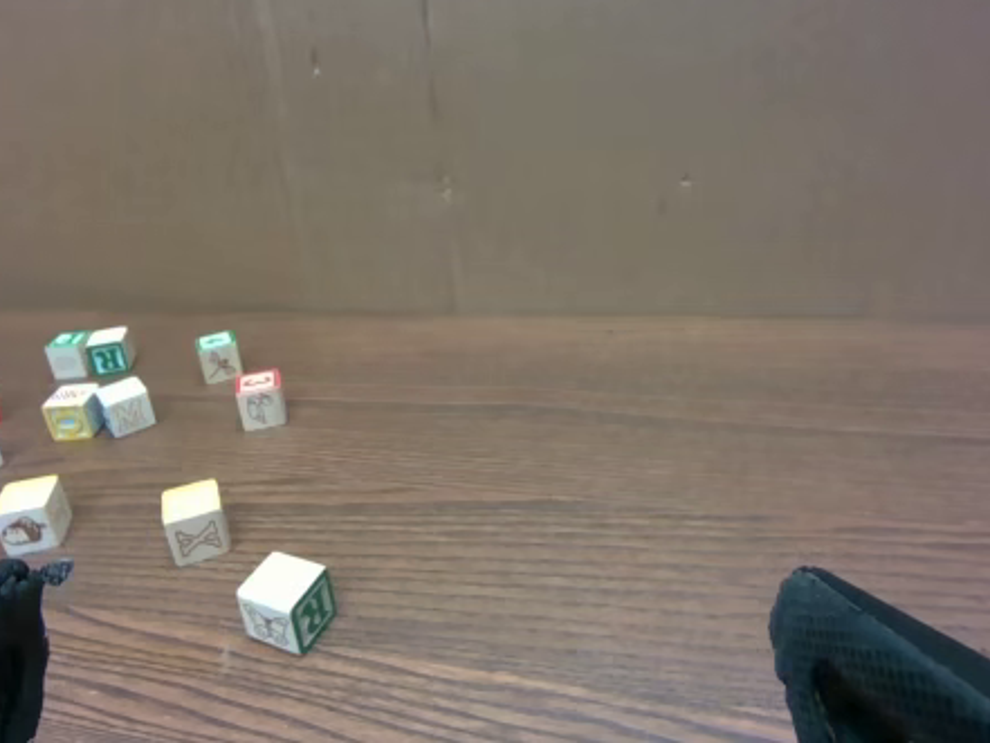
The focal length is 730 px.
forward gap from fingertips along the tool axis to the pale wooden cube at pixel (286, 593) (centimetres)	17.1
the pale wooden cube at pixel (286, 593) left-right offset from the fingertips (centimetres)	left 6.3
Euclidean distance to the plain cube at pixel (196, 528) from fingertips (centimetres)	31.7
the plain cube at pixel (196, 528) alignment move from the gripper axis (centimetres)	left 12.2, down 17.9
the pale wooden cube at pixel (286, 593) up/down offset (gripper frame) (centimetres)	down 16.4
